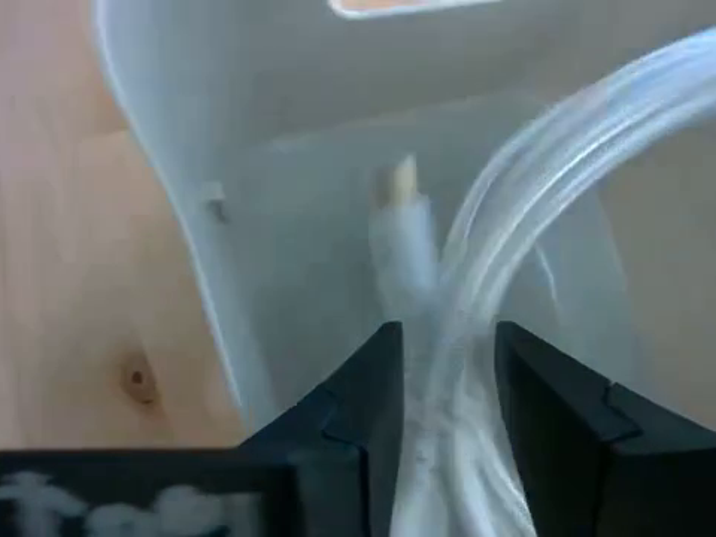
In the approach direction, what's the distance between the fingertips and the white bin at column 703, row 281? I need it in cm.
5.3 cm.
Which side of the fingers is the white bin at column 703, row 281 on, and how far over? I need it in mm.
Right: 85 mm.
